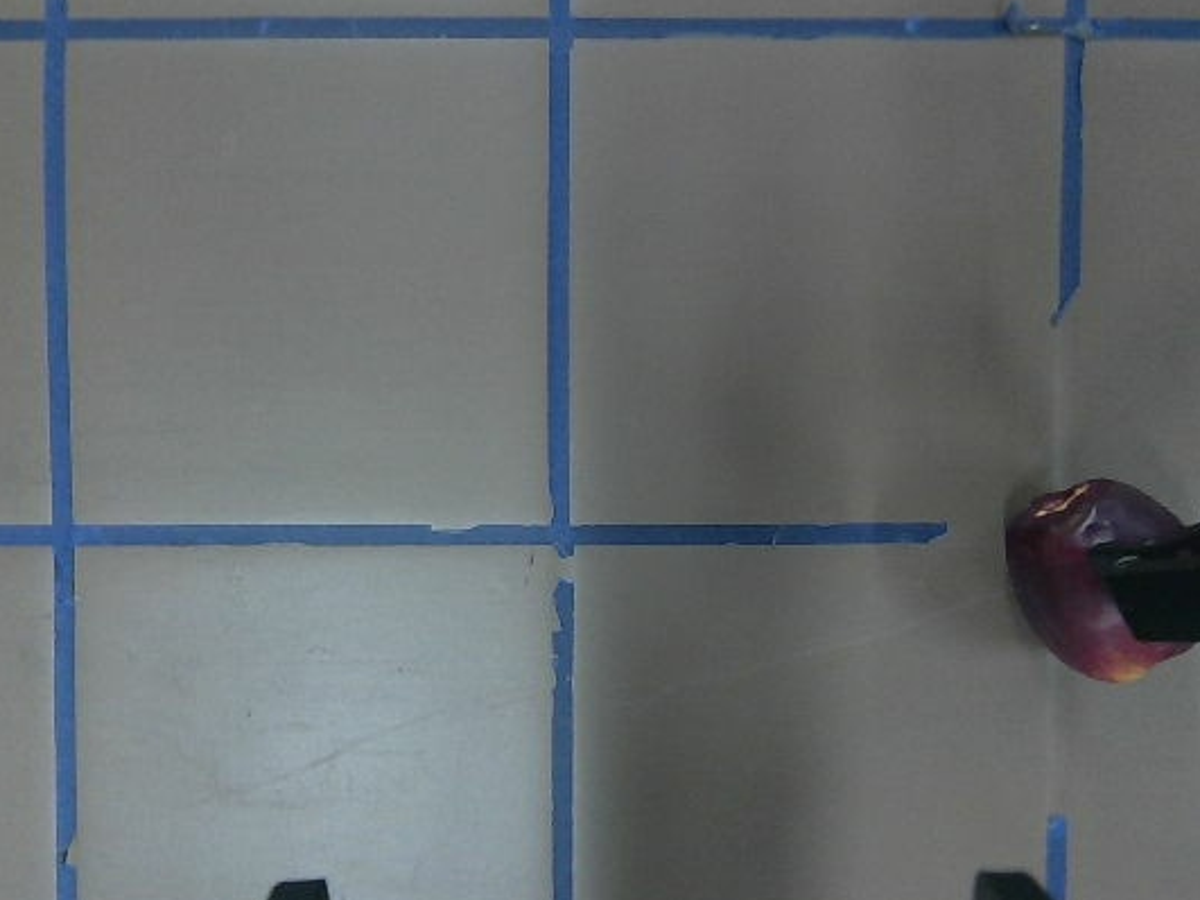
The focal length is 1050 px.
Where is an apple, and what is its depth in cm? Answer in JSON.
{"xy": [1063, 595], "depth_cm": 45.2}
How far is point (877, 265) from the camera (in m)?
0.501
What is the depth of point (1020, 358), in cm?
50.2
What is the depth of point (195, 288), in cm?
50.1
